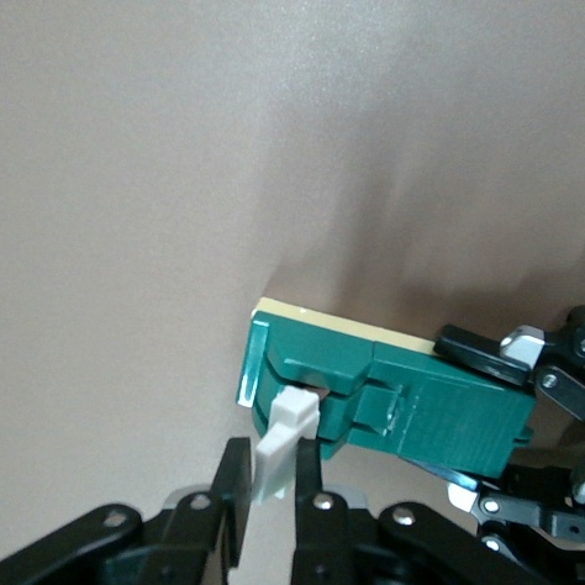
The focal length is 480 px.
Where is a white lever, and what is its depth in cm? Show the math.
Position in the image: (284, 444)
Edge pixels: (264, 500), (305, 389)
Size in pixels = √((305 - 264)² + (500 - 389)²) = 118 px
Actual size ≈ 3.8 cm
Depth = focal length · actual size / size in pixels = 480 · 3.8 / 118 = 15.5 cm
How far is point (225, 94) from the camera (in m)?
0.190
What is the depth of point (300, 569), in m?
0.087
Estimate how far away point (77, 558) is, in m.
0.097
